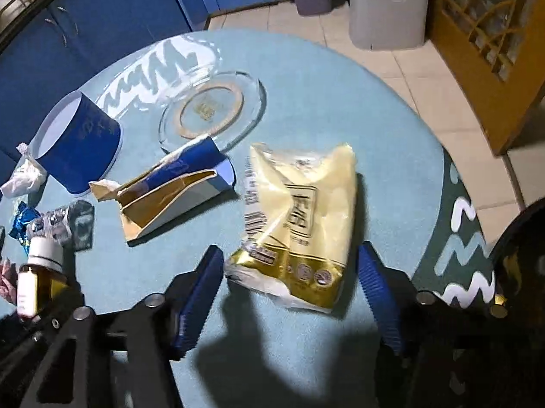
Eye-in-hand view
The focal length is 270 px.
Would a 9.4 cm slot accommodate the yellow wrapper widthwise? yes
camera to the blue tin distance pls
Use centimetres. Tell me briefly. Estimated at 14.9 cm.
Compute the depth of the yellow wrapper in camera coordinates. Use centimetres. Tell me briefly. 10.5 cm from the camera.
